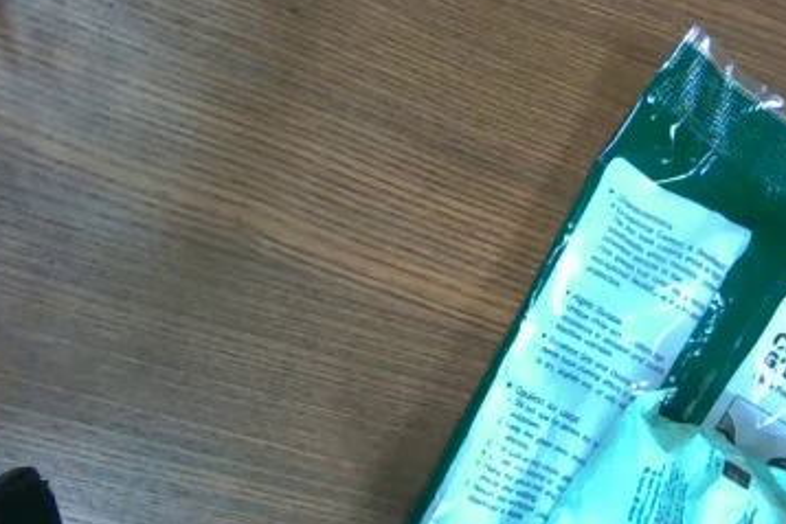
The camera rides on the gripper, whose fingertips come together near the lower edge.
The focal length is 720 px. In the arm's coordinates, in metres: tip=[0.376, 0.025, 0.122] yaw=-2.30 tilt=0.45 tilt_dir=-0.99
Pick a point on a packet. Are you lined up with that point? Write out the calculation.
Packet: pixel (751, 283)
Spot straight below the gripper: (408, 350)
Gap right in the image ~ 0.109 m
Gap up in the image ~ 0.022 m
Image right, in the arm's axes = (cos(yaw), sin(yaw)) = (cos(-2.30), sin(-2.30)) = (-0.666, -0.746)
Image up, in the arm's axes = (-sin(yaw), cos(yaw)) = (0.746, -0.666)
Move = gap right * image right + gap up * image up = 0.109 * (-0.666, -0.746) + 0.022 * (0.746, -0.666) = (-0.056, -0.096) m
Target = tip + move = (0.376, 0.025) + (-0.056, -0.096) = (0.320, -0.071) m
Length of the move = sqrt((-0.056)**2 + (-0.096)**2) = 0.111 m
Lined up (within 0.02 m)? 0.111 >= 0.02, so no
